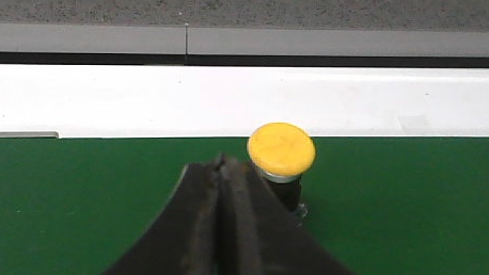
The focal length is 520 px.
### Edge to edge, how wide is the yellow button?
(a) 3.7 cm
(b) 2.0 cm
(c) 7.0 cm
(d) 1.0 cm
a

### From the camera, how far is the yellow button?
(a) 7.9 cm
(b) 15.3 cm
(c) 29.4 cm
c

